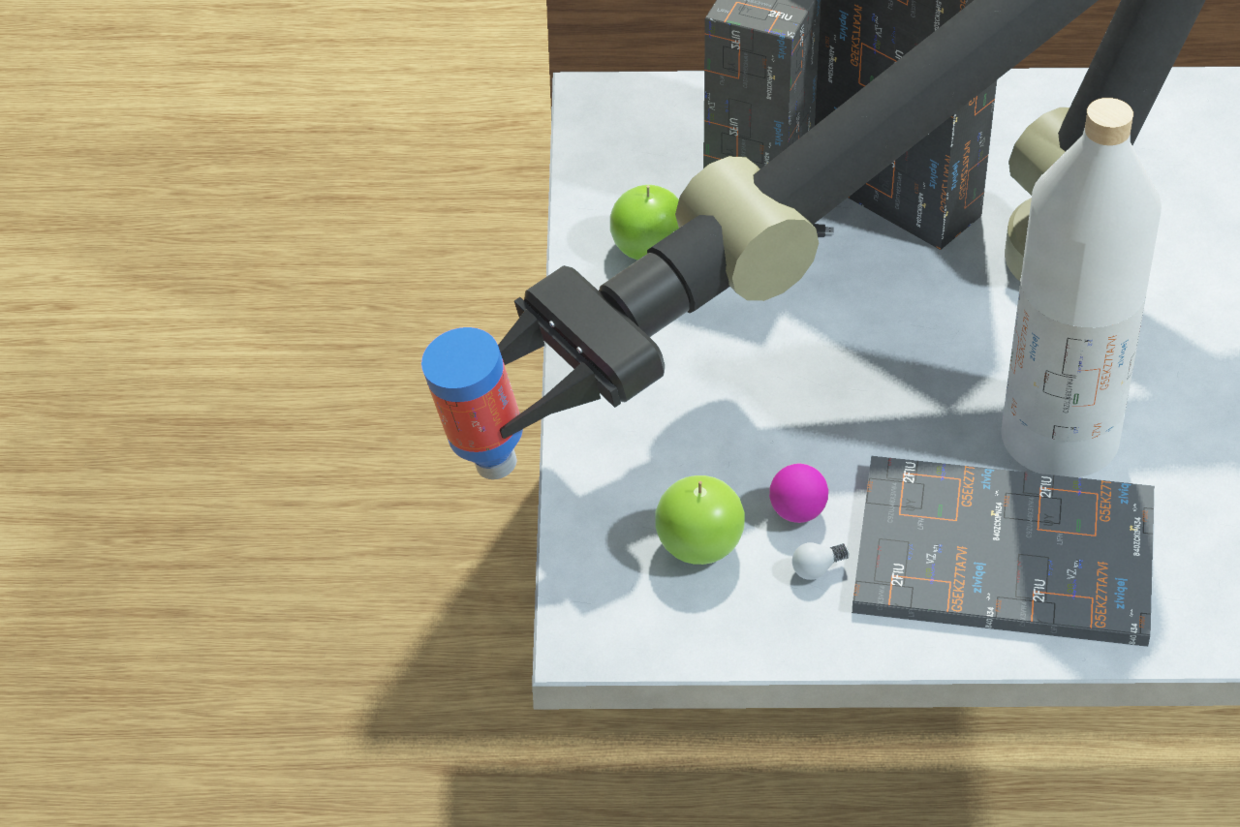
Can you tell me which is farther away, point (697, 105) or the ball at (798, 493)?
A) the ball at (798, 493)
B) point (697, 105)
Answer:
B
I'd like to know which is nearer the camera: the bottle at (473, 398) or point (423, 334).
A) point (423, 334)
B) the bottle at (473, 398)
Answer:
B
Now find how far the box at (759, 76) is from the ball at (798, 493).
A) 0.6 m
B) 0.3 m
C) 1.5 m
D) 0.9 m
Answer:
B
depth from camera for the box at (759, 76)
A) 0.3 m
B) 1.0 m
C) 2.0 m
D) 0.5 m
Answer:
C
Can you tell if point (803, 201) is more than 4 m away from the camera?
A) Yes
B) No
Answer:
B
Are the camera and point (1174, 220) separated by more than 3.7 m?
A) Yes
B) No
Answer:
B
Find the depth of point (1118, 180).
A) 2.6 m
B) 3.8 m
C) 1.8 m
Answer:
C
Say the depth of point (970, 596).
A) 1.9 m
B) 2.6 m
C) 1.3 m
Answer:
A
